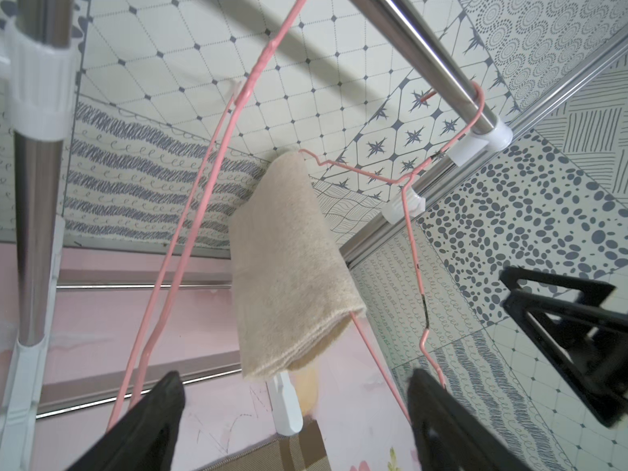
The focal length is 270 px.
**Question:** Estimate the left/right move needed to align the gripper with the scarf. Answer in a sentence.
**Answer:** Measured left/right from the fingertips, the scarf sits 13mm left.

